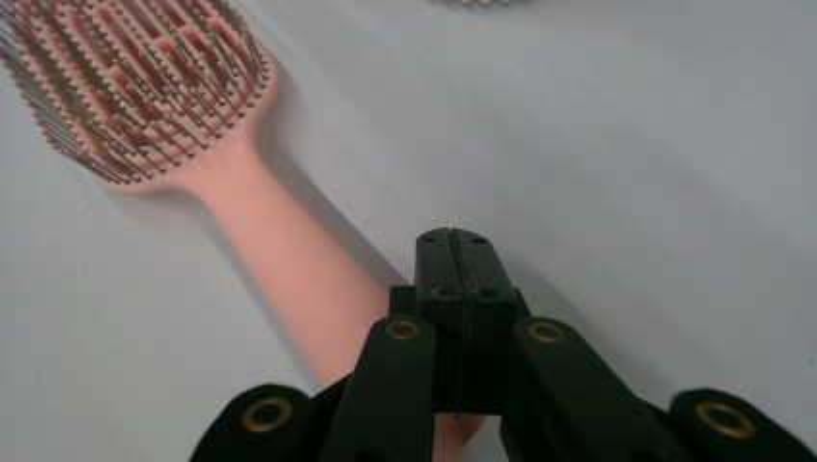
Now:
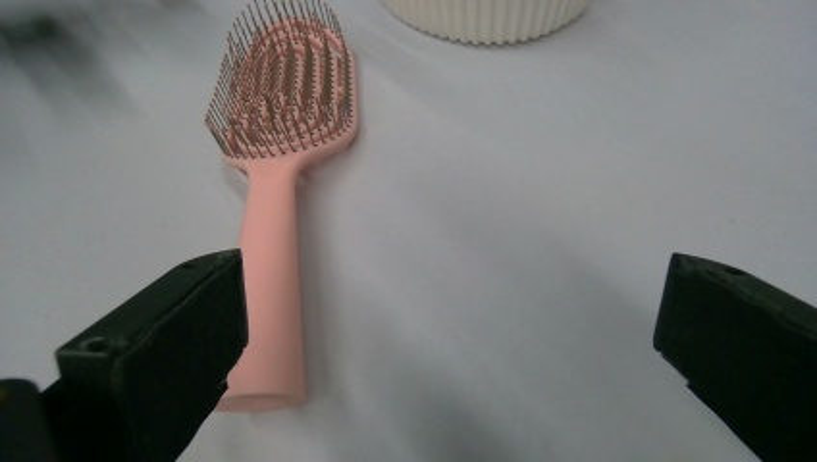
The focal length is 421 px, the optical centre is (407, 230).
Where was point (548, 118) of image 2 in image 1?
[549, 152]
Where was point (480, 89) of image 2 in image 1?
[450, 88]
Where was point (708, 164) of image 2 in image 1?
[784, 254]
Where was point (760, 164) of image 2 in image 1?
out of view
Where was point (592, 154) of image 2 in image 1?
[611, 227]
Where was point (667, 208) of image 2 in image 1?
[715, 336]
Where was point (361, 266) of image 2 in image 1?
hidden
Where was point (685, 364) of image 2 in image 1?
on the gripper
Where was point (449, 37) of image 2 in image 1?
out of view
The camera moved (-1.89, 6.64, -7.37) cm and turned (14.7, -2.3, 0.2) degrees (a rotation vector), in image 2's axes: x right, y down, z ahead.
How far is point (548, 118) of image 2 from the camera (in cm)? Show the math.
In image 1: (549, 152)
Lens distortion: small
Without the rotation = (549, 152) rotated by (-14.7, 2.3, -0.2) degrees = (566, 260)
Shift in y = 260 - 118 = 142 px
Pixels from centre = 260 - 230 = 30 px
Depth = (focal length * move down - pixels from centre * move ahead) / shift = (421 * 6.64 - 30 * (-7.37)) / 142 = (2795.44 - (-221.1)) / 142 = 3016.54 / 142 = 21.2 cm
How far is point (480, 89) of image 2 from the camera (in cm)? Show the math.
In image 1: (450, 88)
Lens distortion: small
Without the rotation = (450, 88) rotated by (-14.7, 2.3, -0.2) degrees = (464, 200)
Shift in y = 200 - 89 = 111 px
Pixels from centre = 200 - 230 = -30 px
Depth = (focal length * move down - pixels from centre * move ahead) / shift = (421 * 6.64 - (-30) * (-7.37)) / 111 = (2795.44 - 221.1) / 111 = 2574.34 / 111 = 23.2 cm
